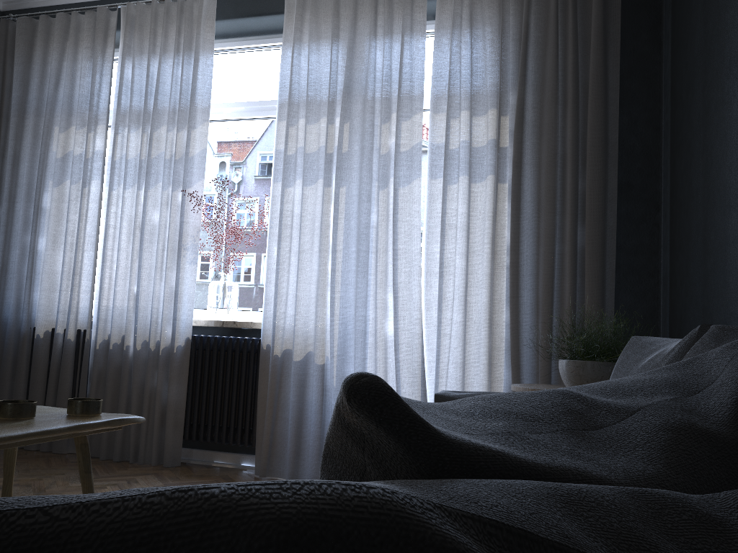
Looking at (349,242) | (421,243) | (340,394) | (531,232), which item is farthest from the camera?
(421,243)

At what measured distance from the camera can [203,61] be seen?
3.80 meters

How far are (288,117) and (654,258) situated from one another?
207 cm

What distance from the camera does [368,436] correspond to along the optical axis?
404 millimetres

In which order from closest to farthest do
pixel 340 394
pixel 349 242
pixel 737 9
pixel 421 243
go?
pixel 340 394 < pixel 737 9 < pixel 349 242 < pixel 421 243

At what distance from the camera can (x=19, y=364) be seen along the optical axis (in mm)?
3918

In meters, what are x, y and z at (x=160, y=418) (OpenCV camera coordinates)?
(-1.18, 0.75, 3.60)

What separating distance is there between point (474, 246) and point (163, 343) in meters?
1.82

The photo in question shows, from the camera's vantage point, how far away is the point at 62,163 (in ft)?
13.1

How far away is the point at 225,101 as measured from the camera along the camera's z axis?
4.19 m

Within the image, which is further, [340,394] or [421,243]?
[421,243]

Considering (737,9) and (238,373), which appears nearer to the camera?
(737,9)

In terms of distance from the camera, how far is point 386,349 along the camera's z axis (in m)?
3.29

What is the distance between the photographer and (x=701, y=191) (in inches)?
94.0

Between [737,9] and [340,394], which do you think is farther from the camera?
[737,9]

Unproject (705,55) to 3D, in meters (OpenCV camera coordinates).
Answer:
(1.25, -0.86, 2.37)

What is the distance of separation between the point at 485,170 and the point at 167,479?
2262 millimetres

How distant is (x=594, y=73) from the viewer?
315 centimetres

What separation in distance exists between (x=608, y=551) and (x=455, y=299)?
2981 mm

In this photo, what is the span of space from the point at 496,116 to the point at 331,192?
3.13ft

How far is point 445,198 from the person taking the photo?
129 inches

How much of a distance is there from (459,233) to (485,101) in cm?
70

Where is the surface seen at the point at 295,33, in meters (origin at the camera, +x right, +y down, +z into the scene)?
(-0.41, -1.43, 3.61)
